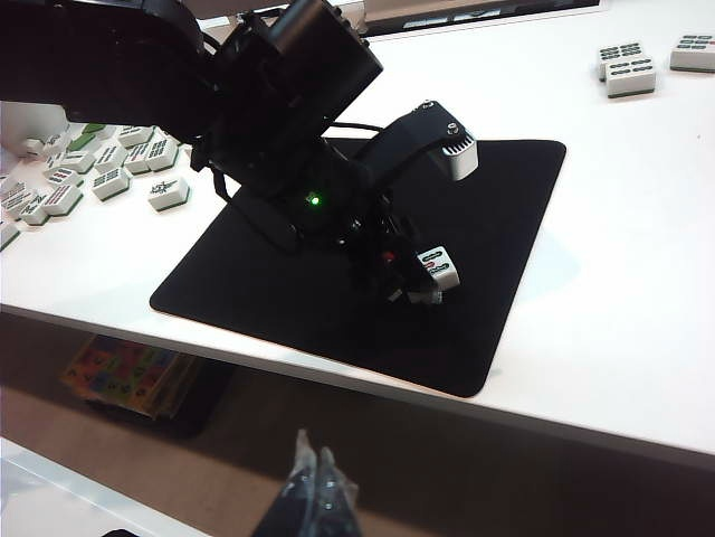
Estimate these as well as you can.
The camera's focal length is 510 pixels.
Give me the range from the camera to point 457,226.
0.469m
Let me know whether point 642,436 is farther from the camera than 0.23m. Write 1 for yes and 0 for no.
1
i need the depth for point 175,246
0.590m
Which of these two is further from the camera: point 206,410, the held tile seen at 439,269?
point 206,410
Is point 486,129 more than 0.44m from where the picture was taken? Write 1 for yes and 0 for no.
1
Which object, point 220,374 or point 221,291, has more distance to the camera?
point 220,374
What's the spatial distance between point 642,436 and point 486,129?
0.354m
